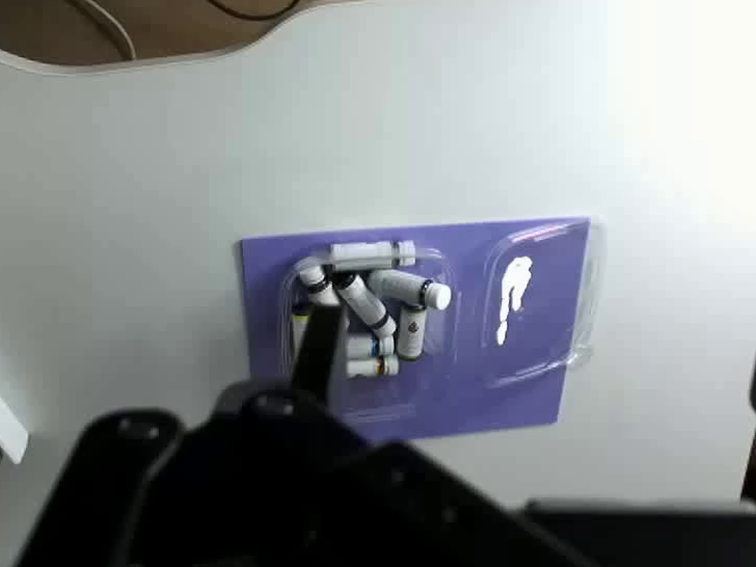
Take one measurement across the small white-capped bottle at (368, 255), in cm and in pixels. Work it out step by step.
Actual size: about 7.6 cm
Edge pixels: (329, 258), (415, 253)
Size in the image = sqrt((415 - 329)^2 + (258 - 253)^2) = 86 px
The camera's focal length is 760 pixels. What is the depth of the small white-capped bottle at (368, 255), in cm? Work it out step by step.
Distance from the camera = focal length * actual size / size in the image = 760 * 7.6 / 86 = 67.2 cm
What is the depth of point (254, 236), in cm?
65.9
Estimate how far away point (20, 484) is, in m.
0.749
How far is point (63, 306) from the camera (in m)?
0.659
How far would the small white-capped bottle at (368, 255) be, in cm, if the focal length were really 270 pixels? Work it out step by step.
Distance from the camera = focal length * actual size / size in the image = 270 * 7.6 / 86 = 23.9 cm
